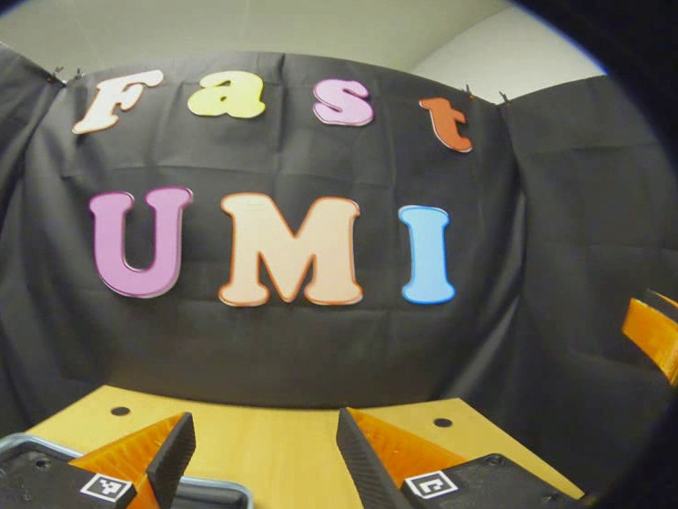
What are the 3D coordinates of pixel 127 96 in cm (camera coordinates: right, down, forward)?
(-61.3, -63.1, 62.8)

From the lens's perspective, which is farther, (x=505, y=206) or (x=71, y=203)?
(x=505, y=206)

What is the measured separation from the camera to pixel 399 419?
623 millimetres

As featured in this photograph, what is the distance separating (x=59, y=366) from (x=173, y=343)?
1.451ft

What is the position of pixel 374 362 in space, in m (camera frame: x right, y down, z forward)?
(0.108, 0.323, 0.734)

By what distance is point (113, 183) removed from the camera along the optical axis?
592 millimetres

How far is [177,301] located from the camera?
24.13 inches

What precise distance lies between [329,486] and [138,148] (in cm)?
100.4

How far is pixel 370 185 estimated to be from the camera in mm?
760

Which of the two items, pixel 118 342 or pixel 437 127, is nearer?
pixel 118 342

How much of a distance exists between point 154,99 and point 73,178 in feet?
1.20

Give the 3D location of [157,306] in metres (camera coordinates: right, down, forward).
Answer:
(-0.438, 0.138, 0.599)

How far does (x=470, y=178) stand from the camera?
0.85 meters

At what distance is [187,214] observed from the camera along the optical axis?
630mm

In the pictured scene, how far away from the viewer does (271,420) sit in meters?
0.57

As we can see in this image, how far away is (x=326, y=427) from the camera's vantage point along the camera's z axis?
0.57m

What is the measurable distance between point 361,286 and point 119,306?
0.63m

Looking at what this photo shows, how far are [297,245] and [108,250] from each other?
0.49m

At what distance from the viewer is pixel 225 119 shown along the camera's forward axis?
682 millimetres

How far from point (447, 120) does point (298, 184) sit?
23.95 inches
